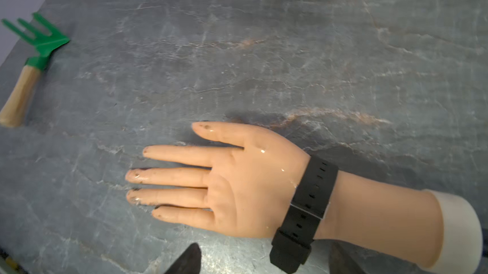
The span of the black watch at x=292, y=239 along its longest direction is 0.08 m.
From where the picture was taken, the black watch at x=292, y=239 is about 0.13 m away.
